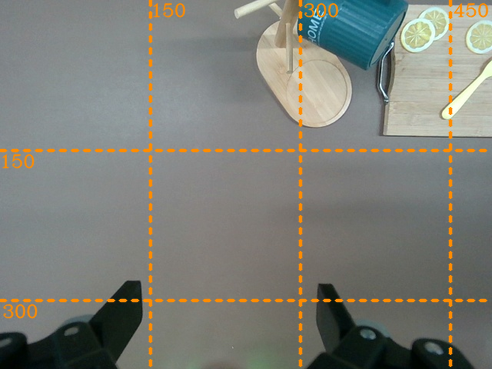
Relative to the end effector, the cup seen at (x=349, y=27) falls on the right.
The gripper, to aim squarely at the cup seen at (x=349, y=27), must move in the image up.
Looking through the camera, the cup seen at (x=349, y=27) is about 12.6in away.
